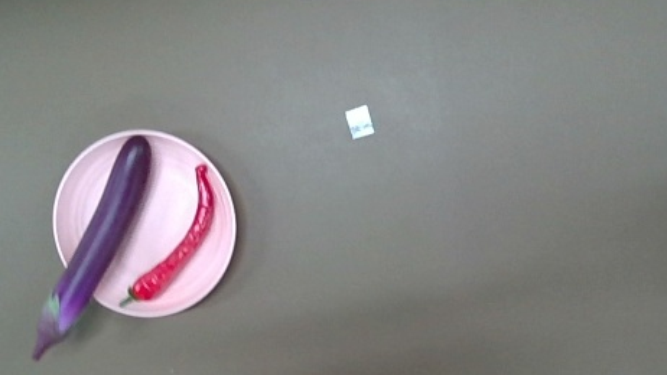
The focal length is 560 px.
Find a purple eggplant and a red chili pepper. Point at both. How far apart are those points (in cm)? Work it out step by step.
Purple eggplant: pixel (126, 183), depth ~ 57.8 cm
Red chili pepper: pixel (162, 274), depth ~ 60.2 cm
Difference in the image plane ~ 10.0 cm
Depth difference = 60.2 - 57.8 = 2.4 cm
Straight-line distance = sqrt(difference in the image plane**2 + depth difference**2) = sqrt(10.0**2 + 2.4**2) = 10.3 cm
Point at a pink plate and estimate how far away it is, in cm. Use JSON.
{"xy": [171, 198], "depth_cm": 61.0}
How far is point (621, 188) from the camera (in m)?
0.59
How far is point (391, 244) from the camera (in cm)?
61.1
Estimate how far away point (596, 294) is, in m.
0.61
